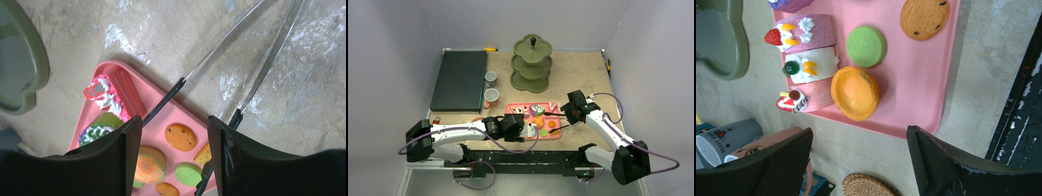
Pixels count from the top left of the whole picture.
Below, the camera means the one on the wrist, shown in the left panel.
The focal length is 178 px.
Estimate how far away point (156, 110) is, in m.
0.184
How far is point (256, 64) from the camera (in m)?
0.158
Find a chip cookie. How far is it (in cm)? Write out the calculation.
Position in the image: (180, 136)
Edge pixels: (166, 128), (194, 146)
Size in pixels = √((194 − 166)² + (146 − 128)²) = 33 px
Actual size ≈ 4.3 cm
Depth = focal length × actual size / size in pixels = 178 × 4.3 / 33 = 23.2 cm
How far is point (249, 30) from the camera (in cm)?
14.7
